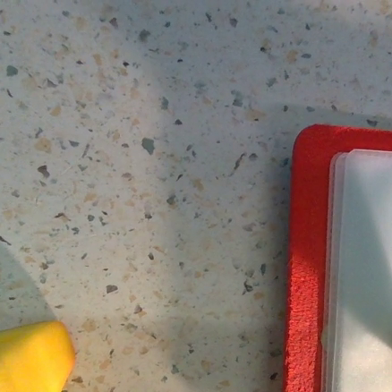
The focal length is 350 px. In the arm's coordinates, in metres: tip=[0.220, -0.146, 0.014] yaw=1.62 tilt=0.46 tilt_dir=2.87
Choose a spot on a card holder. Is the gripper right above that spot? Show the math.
Card holder: pixel (309, 269)
Where the gripper would land: (234, 334)
Offset right in the picture ≈ 0.019 m
Offset up in the picture ≈ 0.019 m
Picture right, in the arm's axes = (cos(yaw), sin(yaw)) = (cos(1.62), sin(1.62)) = (-0.049, 0.999)
Picture up, in the arm's axes = (-sin(yaw), cos(yaw)) = (-0.999, -0.049)
Move = offset right × picture right + offset up × picture up = 0.019 × (-0.049, 0.999) + 0.019 × (-0.999, -0.049) = (-0.020, 0.018) m
Goal = tip + move = (0.220, -0.146) + (-0.020, 0.018) = (0.200, -0.128) m
Length of the move = √((-0.020)² + 0.018²) = 0.027 m
Lined up (within 0.02 m)? 0.027 ≥ 0.02, so no
